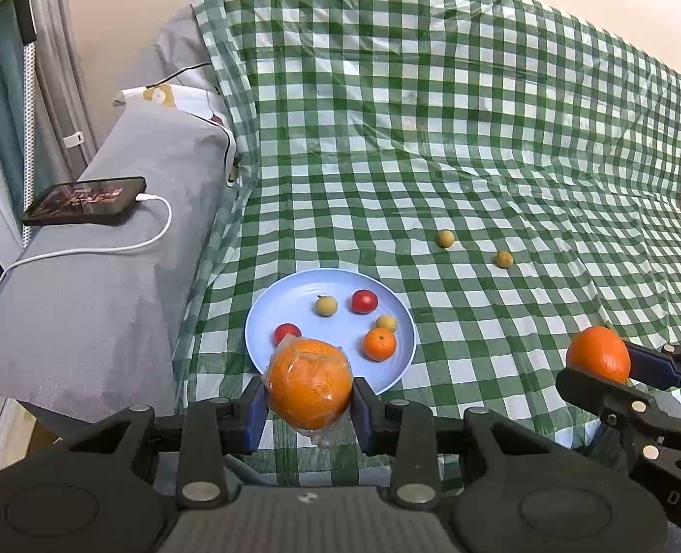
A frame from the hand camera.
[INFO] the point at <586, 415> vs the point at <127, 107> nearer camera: The point at <586, 415>
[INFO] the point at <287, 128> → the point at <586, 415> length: 71 cm
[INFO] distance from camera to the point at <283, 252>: 52 cm
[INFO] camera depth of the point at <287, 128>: 70 cm
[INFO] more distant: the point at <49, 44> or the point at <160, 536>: The point at <49, 44>
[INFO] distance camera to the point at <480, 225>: 63 cm
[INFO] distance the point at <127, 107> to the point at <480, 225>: 64 cm
